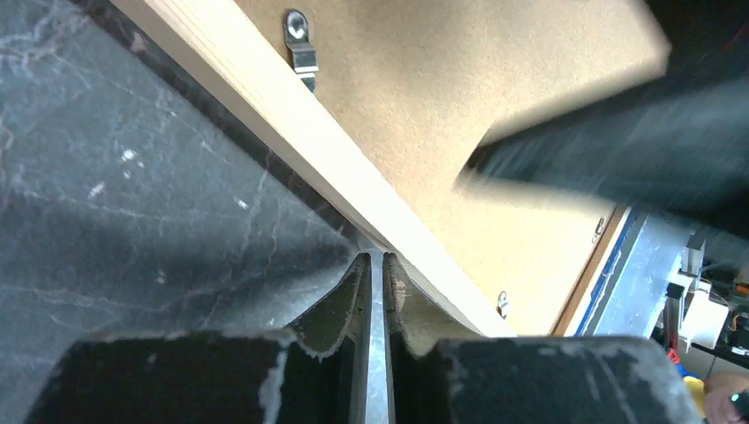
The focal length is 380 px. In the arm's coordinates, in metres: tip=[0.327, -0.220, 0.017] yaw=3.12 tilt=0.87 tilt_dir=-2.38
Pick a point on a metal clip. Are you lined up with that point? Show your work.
Metal clip: at (298, 26)
Where the gripper would land if it went straight down: (367, 256)
Error right in the picture ≈ -0.029 m
Error up in the picture ≈ 0.080 m
Picture right, in the arm's axes = (cos(yaw), sin(yaw)) = (cos(3.12), sin(3.12)) = (-1.000, 0.022)
Picture up, in the arm's axes = (-sin(yaw), cos(yaw)) = (-0.022, -1.000)
Move = error right × picture right + error up × picture up = -0.029 × (-1.000, 0.022) + 0.080 × (-0.022, -1.000) = (0.027, -0.081) m
Goal = tip + move = (0.327, -0.220) + (0.027, -0.081) = (0.354, -0.301) m
Length of the move = √(0.027² + (-0.081)²) = 0.085 m
Lined up (within 0.02 m)? 0.085 ≥ 0.02, so no
